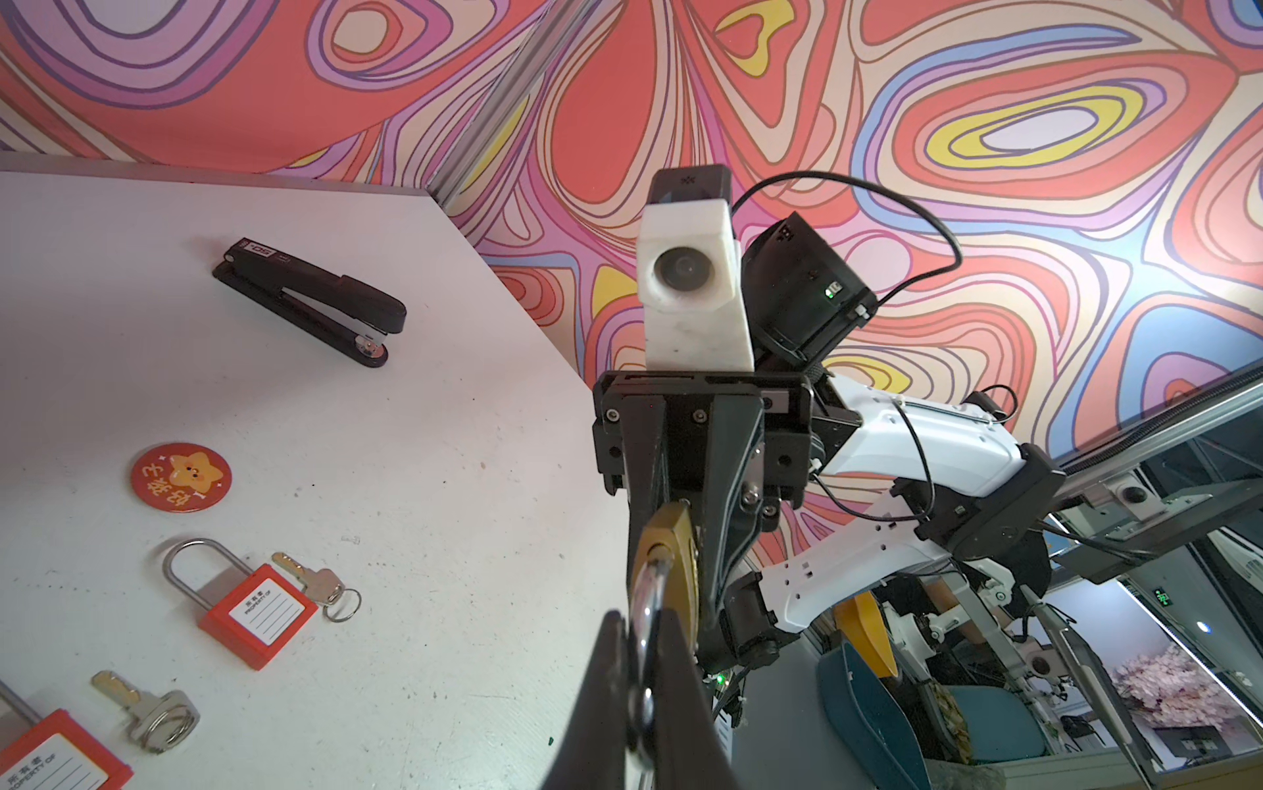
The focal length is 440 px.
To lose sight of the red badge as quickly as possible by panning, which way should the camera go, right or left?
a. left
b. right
b.
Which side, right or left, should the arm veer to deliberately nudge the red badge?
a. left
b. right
a.
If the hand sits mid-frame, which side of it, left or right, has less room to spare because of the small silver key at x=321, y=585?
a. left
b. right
a.
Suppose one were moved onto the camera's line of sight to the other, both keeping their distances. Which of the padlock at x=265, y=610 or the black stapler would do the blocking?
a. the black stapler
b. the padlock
b.
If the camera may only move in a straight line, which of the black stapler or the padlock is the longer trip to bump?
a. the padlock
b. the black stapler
b.
